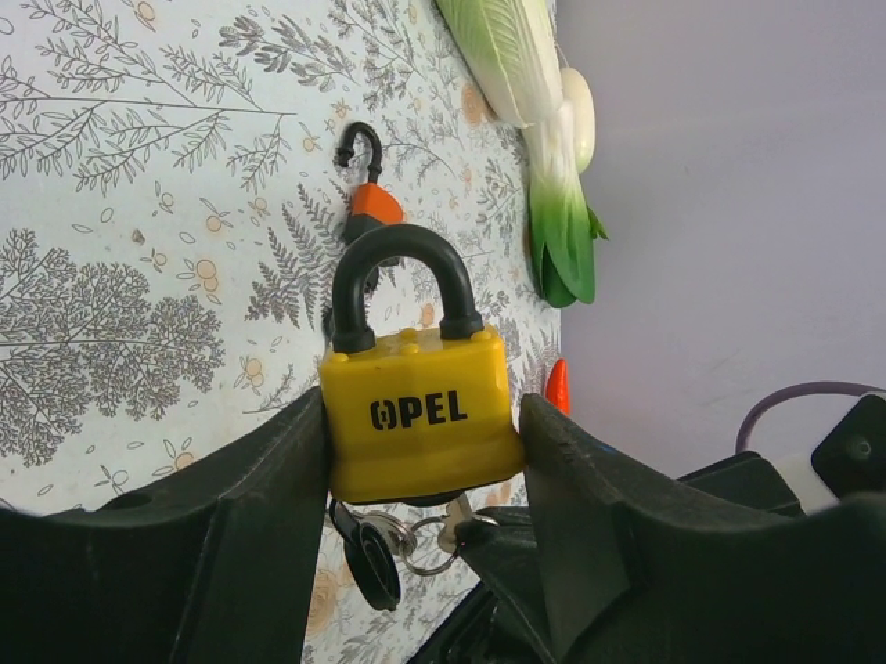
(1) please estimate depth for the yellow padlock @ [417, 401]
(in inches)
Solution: 4.9
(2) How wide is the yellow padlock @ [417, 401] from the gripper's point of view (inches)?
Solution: 1.7
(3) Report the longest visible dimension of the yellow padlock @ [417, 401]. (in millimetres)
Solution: 63
